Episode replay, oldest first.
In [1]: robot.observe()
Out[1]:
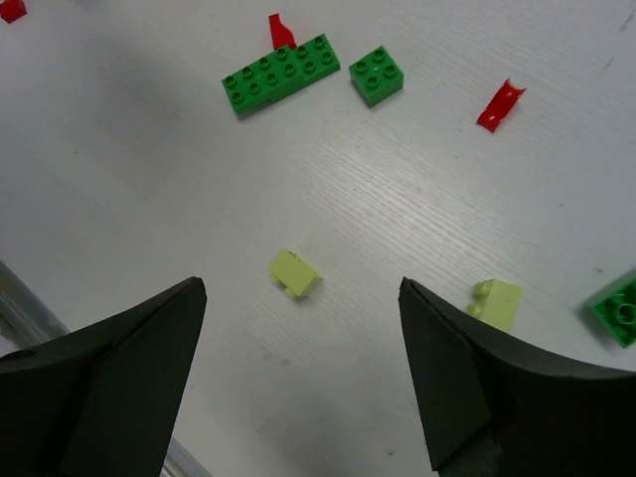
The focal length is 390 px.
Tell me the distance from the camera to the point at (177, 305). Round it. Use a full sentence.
In camera coordinates, the point at (177, 305) has a depth of 5 inches.
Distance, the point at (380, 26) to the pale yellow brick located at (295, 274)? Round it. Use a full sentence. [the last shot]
A straight line from the point at (380, 26) to the pale yellow brick located at (295, 274) would be 9 inches long.
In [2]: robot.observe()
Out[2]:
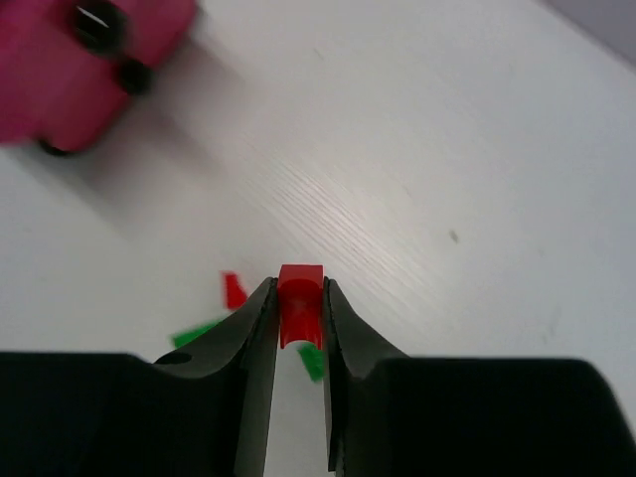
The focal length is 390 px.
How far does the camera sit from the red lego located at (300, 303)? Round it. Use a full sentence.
The distance between the lens and the red lego located at (300, 303) is 5 inches.
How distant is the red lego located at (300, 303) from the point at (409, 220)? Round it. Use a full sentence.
The segment joining the point at (409, 220) and the red lego located at (300, 303) has a length of 9 inches.
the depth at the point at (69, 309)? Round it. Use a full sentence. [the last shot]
The distance from the camera to the point at (69, 309) is 14 inches.
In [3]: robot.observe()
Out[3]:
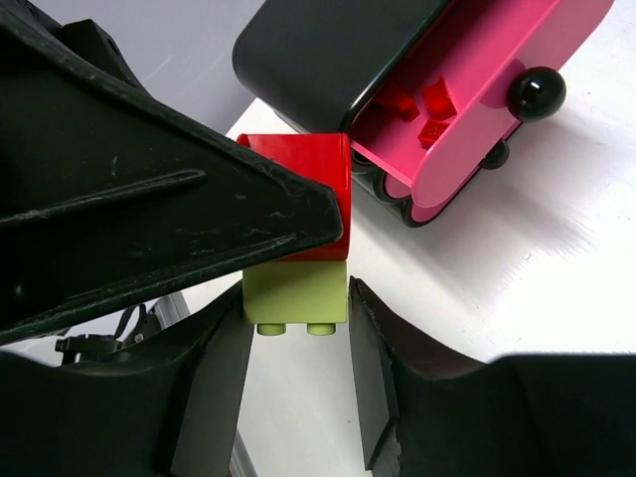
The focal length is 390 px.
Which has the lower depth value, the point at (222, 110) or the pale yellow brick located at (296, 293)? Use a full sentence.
Comparing how far the point at (222, 110) and the pale yellow brick located at (296, 293) are from the camera, the nearer is the pale yellow brick located at (296, 293).
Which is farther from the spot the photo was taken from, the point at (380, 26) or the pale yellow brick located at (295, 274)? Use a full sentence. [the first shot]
Ranking the point at (380, 26) and the pale yellow brick located at (295, 274) by depth, the farther comes out as the point at (380, 26).
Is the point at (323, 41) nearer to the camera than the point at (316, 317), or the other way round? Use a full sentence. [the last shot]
Comparing how far the point at (316, 317) and the point at (323, 41) are from the camera, the nearer is the point at (316, 317).
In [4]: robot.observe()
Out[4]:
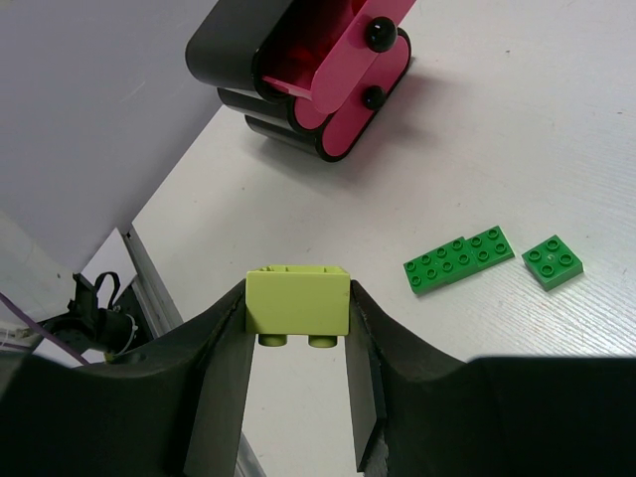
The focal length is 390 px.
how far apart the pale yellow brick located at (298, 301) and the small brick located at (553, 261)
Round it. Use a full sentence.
The real-world distance between the pale yellow brick located at (298, 301) and the small brick located at (553, 261) is approximately 11 inches.
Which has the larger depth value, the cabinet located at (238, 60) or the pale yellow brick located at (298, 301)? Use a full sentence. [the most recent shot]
From the camera's viewpoint, the farther of the cabinet located at (238, 60) and the pale yellow brick located at (298, 301) is the cabinet.
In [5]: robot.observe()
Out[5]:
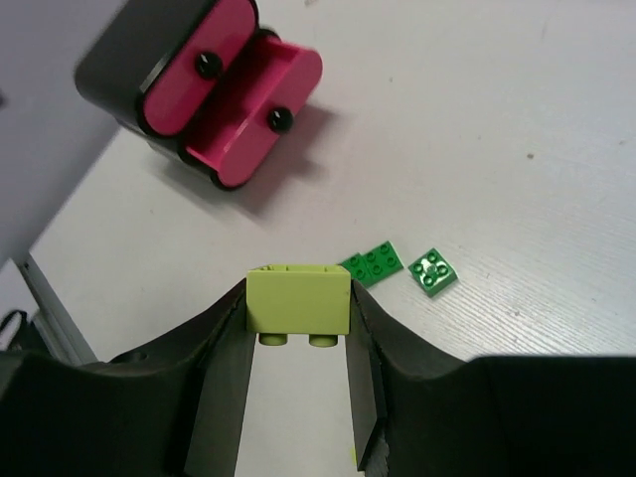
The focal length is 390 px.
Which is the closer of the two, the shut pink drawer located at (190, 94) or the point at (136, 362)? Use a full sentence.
In the comparison between the shut pink drawer located at (190, 94) and the point at (136, 362), the closer to the camera is the point at (136, 362).
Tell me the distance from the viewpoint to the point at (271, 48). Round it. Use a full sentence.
The point at (271, 48) sits 19 inches from the camera.
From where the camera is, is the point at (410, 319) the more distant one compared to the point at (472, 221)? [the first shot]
no
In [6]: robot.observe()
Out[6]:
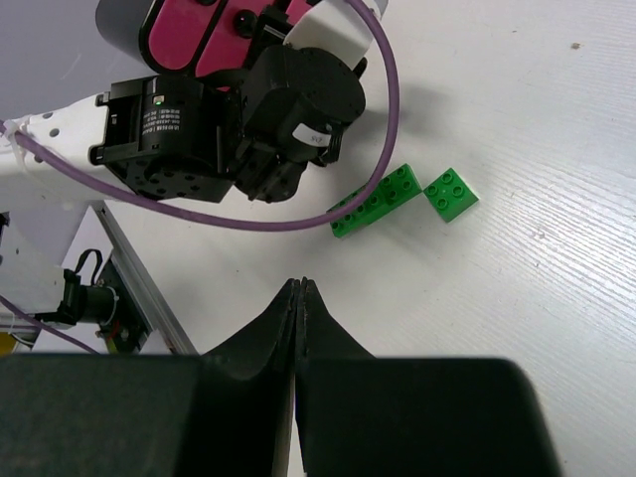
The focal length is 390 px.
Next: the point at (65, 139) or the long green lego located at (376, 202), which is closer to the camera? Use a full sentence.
Of the point at (65, 139) and the long green lego located at (376, 202), the camera is closer to the point at (65, 139).
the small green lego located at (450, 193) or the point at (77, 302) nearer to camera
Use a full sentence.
In the depth comparison of the small green lego located at (450, 193) and the point at (77, 302), the closer one is the small green lego located at (450, 193).
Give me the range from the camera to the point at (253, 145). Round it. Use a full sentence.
From the viewpoint of this photo, the point at (253, 145) is 10 inches away.
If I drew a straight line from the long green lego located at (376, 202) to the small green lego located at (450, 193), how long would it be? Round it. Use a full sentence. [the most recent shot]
The segment joining the long green lego located at (376, 202) and the small green lego located at (450, 193) has a length of 3 inches.
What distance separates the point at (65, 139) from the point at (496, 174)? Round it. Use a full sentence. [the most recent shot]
The distance of the point at (65, 139) from the point at (496, 174) is about 13 inches.
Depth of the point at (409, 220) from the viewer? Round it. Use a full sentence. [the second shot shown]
Seen from the camera, the point at (409, 220) lies at a depth of 13 inches.
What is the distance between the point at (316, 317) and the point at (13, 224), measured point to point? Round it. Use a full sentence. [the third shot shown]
The point at (316, 317) and the point at (13, 224) sit about 3 inches from each other.
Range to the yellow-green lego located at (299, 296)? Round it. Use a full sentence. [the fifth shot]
The depth of the yellow-green lego located at (299, 296) is 5 inches.
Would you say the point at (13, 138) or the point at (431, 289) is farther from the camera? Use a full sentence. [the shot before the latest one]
Of the two, the point at (13, 138) and the point at (431, 289), the farther is the point at (13, 138).
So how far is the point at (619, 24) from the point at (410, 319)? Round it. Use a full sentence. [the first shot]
Taking depth into account, the point at (619, 24) and the point at (410, 319) are 12 inches apart.
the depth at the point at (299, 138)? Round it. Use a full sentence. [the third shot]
Looking through the camera, the point at (299, 138) is about 4 inches away.
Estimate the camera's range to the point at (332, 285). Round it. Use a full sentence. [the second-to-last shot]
In camera coordinates, the point at (332, 285) has a depth of 5 inches.
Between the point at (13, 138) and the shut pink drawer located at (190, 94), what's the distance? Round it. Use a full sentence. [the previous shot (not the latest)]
Measured point to point, the point at (13, 138) and the shut pink drawer located at (190, 94) are 19 inches apart.
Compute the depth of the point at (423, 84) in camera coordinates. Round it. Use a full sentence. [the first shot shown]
Looking through the camera, the point at (423, 84) is about 12 inches away.
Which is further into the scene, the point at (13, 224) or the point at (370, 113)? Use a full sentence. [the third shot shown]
Of the point at (13, 224) and the point at (370, 113), the more remote from the camera is the point at (370, 113).
